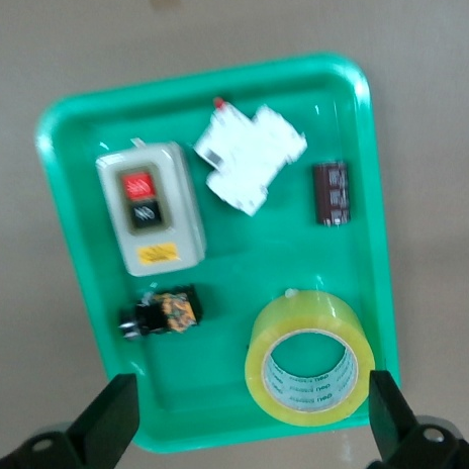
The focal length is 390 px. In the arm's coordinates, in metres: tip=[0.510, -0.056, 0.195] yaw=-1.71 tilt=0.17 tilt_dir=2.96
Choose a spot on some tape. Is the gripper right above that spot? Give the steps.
Tape: pixel (302, 399)
Spot straight below the gripper: (269, 244)
Gap right in the picture ≈ 0.028 m
Gap up in the picture ≈ -0.140 m
Picture right, in the arm's axes = (cos(yaw), sin(yaw)) = (cos(-1.71), sin(-1.71)) = (-0.139, -0.990)
Picture up, in the arm's axes = (-sin(yaw), cos(yaw)) = (0.990, -0.139)
Move = gap right * picture right + gap up * picture up = 0.028 * (-0.139, -0.990) + (-0.140) * (0.990, -0.139) = (-0.142, -0.008) m
Goal = tip + move = (0.510, -0.056) + (-0.142, -0.008) = (0.368, -0.064) m
Distance to move = sqrt((-0.142)^2 + (-0.008)^2) = 0.142 m
Lined up (within 0.02 m)? 0.142 >= 0.02, so no
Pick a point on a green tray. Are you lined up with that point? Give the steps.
Green tray: pixel (197, 404)
Spot straight below the gripper: (269, 244)
Gap right in the picture ≈ -0.078 m
Gap up in the picture ≈ -0.167 m
Picture right, in the arm's axes = (cos(yaw), sin(yaw)) = (cos(-1.71), sin(-1.71)) = (-0.139, -0.990)
Picture up, in the arm's axes = (-sin(yaw), cos(yaw)) = (0.990, -0.139)
Move = gap right * picture right + gap up * picture up = -0.078 * (-0.139, -0.990) + (-0.167) * (0.990, -0.139) = (-0.154, 0.100) m
Goal = tip + move = (0.510, -0.056) + (-0.154, 0.100) = (0.356, 0.044) m
Distance to move = sqrt((-0.154)^2 + 0.100^2) = 0.184 m
Lined up (within 0.02 m)? 0.184 >= 0.02, so no
